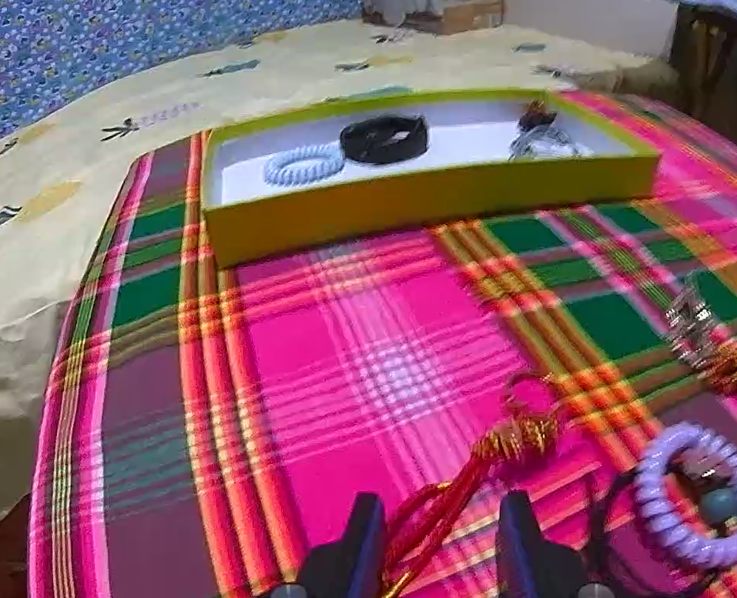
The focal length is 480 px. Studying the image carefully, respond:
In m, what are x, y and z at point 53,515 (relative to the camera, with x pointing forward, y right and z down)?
(0.131, -0.119, 0.070)

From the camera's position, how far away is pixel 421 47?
112.1 cm

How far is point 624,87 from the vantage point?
895 millimetres

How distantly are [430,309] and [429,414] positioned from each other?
0.054 m

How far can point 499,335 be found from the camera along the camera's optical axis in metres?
0.183

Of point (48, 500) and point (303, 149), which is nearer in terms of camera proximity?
point (48, 500)

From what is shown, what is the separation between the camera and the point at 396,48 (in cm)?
111.8

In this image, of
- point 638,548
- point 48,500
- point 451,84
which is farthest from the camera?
point 451,84

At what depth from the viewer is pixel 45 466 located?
0.148 metres

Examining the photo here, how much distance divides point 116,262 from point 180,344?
3.96 inches

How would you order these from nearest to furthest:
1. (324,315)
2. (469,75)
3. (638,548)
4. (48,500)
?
(638,548) < (48,500) < (324,315) < (469,75)

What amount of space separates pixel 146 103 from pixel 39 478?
1008mm

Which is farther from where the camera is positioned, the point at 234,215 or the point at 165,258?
the point at 165,258

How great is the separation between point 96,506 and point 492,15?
5.588 ft

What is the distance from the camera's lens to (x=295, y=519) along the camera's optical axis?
5.09 inches

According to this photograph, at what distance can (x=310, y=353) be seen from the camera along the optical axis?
18.3 centimetres

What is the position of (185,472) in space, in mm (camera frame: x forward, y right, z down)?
(144, -64, 55)

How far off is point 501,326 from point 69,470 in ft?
0.596

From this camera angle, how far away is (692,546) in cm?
9.6

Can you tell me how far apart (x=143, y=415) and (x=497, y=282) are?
0.524 feet

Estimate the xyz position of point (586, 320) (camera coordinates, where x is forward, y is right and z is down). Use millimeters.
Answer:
(187, 92, 7)

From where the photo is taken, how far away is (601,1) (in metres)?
1.121

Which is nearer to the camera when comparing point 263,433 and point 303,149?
point 263,433
